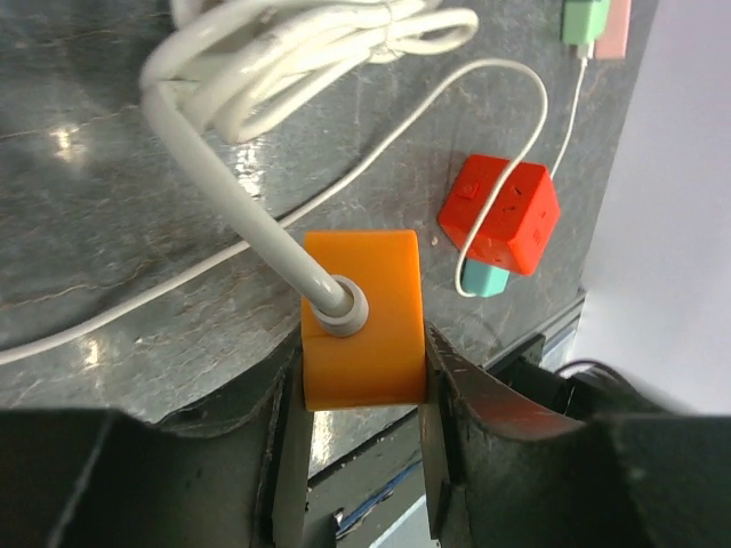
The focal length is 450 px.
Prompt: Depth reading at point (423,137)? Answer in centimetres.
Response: 27.7

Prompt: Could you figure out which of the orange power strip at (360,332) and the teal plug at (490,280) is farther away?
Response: teal plug

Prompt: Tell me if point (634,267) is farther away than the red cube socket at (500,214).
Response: yep

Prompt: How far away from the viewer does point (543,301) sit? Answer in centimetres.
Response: 58.2

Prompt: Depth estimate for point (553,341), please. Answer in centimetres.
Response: 68.0

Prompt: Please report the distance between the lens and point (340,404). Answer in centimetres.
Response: 11.6

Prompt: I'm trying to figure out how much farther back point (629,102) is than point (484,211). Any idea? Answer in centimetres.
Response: 33.2

